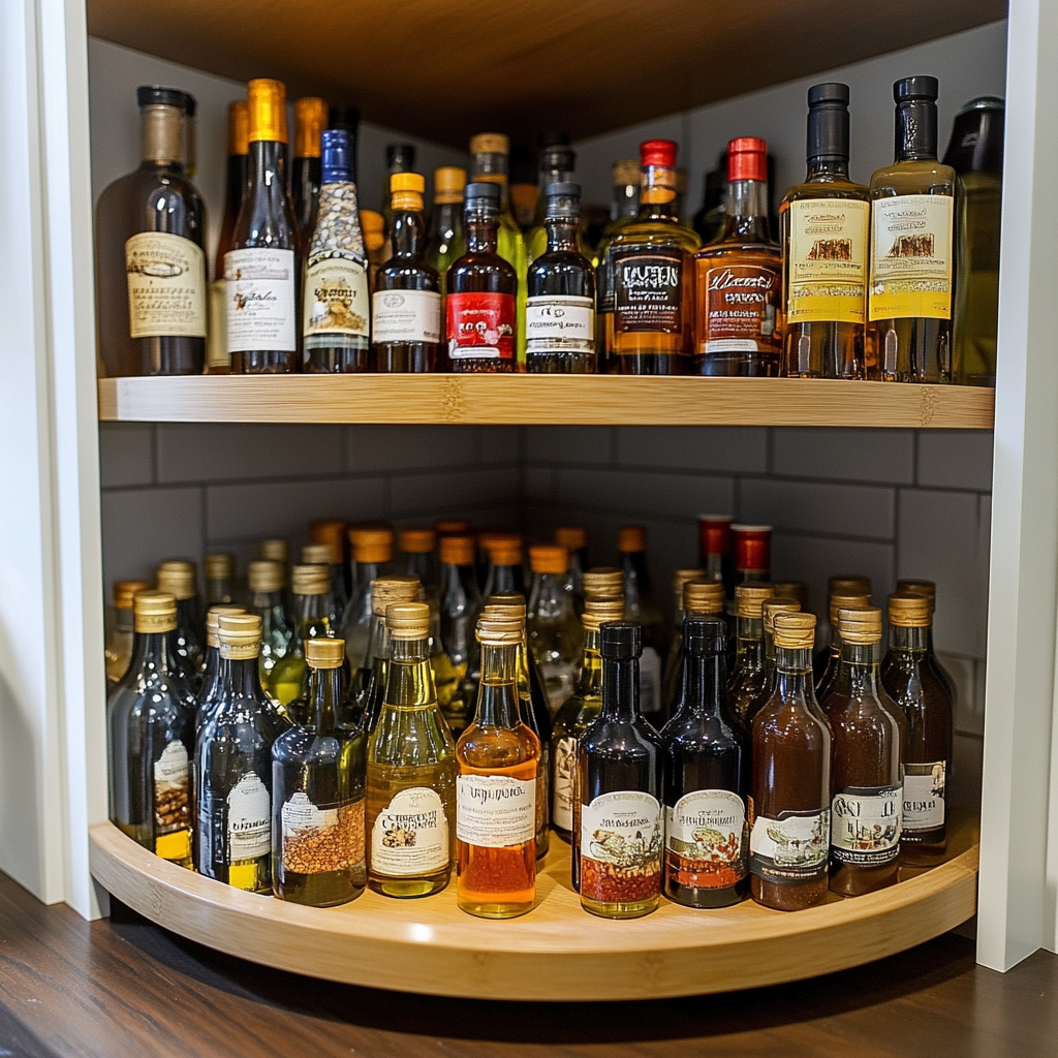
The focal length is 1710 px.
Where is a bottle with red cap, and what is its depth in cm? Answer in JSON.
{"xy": [741, 276], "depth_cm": 153.7}
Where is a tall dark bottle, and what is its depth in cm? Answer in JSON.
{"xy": [265, 246], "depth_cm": 172.2}
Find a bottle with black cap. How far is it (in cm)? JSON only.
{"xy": [912, 248], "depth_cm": 149.5}
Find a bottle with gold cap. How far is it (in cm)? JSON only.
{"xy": [791, 778], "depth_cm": 148.2}
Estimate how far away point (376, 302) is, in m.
1.578
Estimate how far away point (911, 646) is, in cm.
160.9
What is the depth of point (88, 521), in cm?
155.9
